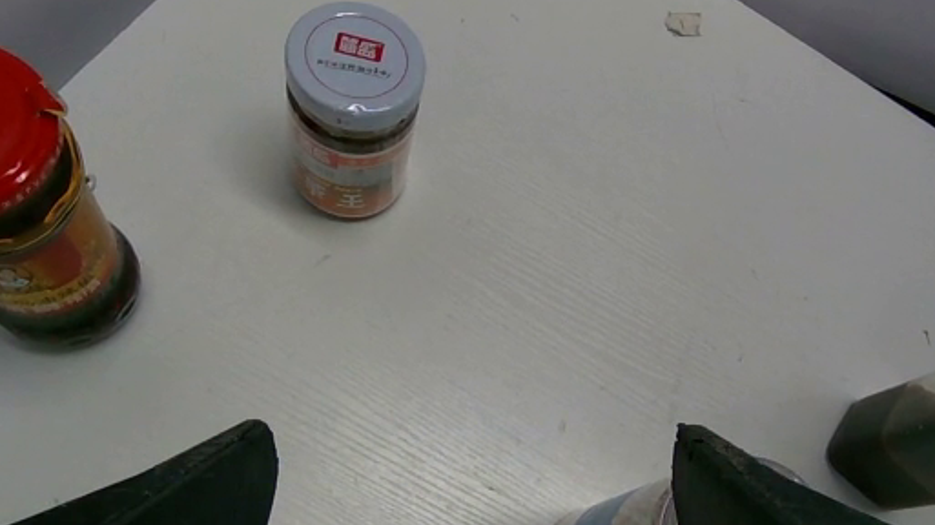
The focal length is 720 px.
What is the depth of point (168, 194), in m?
0.370
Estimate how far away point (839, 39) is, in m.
0.529
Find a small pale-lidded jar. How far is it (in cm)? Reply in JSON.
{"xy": [354, 61], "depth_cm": 30.9}
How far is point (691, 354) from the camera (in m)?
0.412
